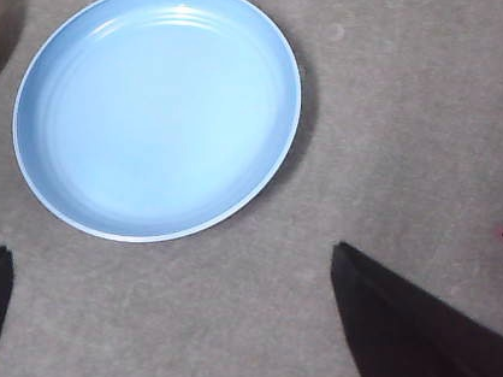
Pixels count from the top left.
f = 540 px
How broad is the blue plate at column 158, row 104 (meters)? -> 0.196
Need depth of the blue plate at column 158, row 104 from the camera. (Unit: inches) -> 15.4
